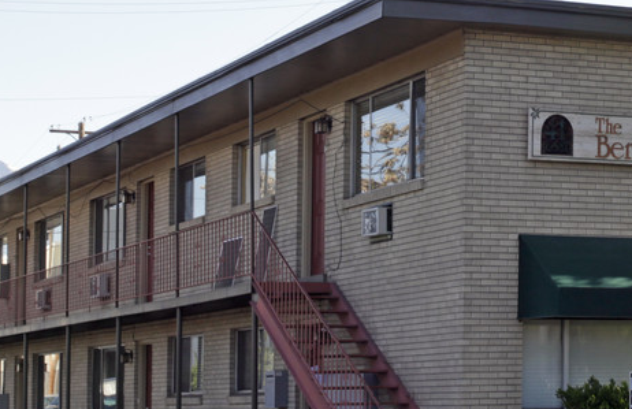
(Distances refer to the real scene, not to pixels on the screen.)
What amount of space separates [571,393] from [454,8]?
15.1ft

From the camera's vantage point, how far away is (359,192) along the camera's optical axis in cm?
2152

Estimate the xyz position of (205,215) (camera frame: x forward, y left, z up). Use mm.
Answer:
(26853, 1828, -180)

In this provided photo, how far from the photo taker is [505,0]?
1813 cm

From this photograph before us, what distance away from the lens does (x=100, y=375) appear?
32010 millimetres

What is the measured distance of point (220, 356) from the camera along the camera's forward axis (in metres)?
25.3

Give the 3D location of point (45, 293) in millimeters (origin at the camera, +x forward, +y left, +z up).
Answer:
(31806, 5262, -1738)

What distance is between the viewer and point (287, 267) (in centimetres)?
2022

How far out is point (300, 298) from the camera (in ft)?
68.5

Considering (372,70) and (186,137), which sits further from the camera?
(186,137)

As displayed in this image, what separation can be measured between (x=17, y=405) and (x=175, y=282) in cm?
1512

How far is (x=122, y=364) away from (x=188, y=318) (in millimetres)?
2390

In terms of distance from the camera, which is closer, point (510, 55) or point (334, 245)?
point (510, 55)

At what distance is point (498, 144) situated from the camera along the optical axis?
60.6 feet

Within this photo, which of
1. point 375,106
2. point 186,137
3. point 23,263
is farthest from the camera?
point 23,263

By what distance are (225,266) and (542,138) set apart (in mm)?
6750

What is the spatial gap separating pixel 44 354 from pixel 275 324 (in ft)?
55.7

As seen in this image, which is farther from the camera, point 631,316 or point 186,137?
point 186,137

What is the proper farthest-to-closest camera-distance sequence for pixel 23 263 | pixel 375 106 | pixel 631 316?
pixel 23 263 → pixel 375 106 → pixel 631 316

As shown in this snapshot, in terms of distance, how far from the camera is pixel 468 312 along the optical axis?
18.2 m

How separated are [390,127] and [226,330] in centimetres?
588

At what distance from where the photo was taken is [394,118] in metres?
20.6

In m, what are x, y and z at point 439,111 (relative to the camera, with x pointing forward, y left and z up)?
(19.06, -1.49, 1.12)
